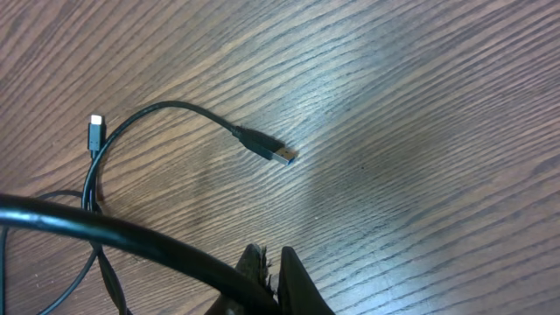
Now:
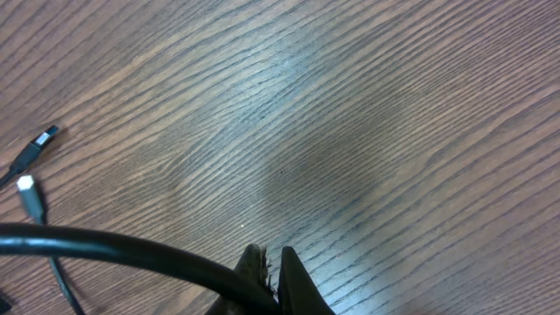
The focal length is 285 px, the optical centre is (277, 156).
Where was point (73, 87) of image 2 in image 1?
[166, 71]
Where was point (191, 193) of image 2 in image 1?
[268, 181]
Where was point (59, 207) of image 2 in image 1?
[147, 182]
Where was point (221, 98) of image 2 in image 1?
[306, 88]
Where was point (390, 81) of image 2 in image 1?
[498, 77]
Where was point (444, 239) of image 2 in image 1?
[546, 258]
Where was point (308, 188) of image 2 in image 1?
[389, 186]
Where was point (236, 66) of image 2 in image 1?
[325, 55]
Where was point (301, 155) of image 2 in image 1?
[385, 151]
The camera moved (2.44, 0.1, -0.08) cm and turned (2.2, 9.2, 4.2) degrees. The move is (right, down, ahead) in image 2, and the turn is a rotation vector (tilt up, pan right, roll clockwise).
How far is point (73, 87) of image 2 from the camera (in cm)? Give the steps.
Same point in image 1: (166, 71)
Lens distortion: small
With the camera's turn undone = (166, 71) rotated by (-2.2, -9.2, -4.2) degrees = (105, 87)
Disparity in x = 105 - 73 = 32 px
Pixels from centre = 105 - 277 = -172 px
Depth = (focal length · move right - pixels from centre · move ahead) / disparity = (285 · 2.44 - (-172) · (-0.08)) / 32 = (695.4 - 13.76) / 32 = 681.64 / 32 = 21.3 cm
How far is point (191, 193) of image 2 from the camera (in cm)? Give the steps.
Same point in image 1: (268, 181)
Lens distortion: small
With the camera's turn undone = (268, 181) rotated by (-2.2, -9.2, -4.2) degrees = (224, 195)
Disparity in x = 224 - 191 = 33 px
Pixels from centre = 224 - 277 = -53 px
Depth = (focal length · move right - pixels from centre · move ahead) / disparity = (285 · 2.44 - (-53) · (-0.08)) / 33 = (695.4 - 4.24) / 33 = 691.16 / 33 = 20.9 cm
